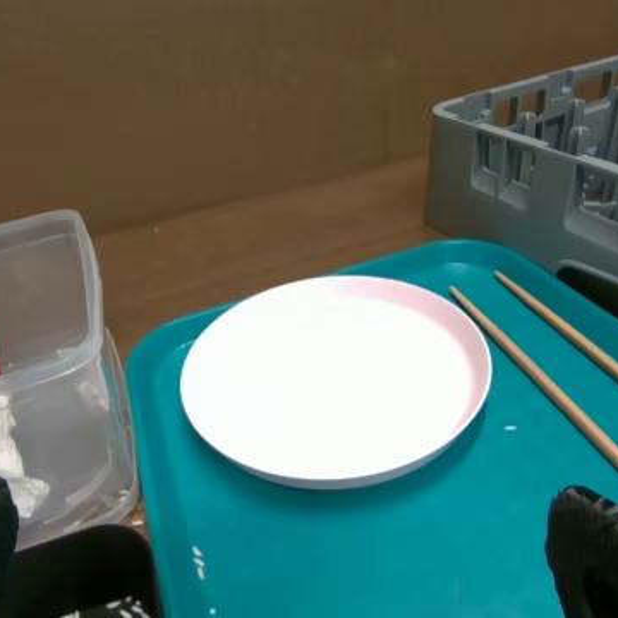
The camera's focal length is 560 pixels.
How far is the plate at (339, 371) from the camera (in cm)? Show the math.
Actual size ~ 18.3 cm
Edges: (181, 382), (490, 382)
Size in pixels = 490 - 181 = 309 px
Depth = focal length * actual size / size in pixels = 560 * 18.3 / 309 = 33.2 cm
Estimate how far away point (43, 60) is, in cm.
50.0
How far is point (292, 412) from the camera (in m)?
0.329
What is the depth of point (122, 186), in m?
0.579
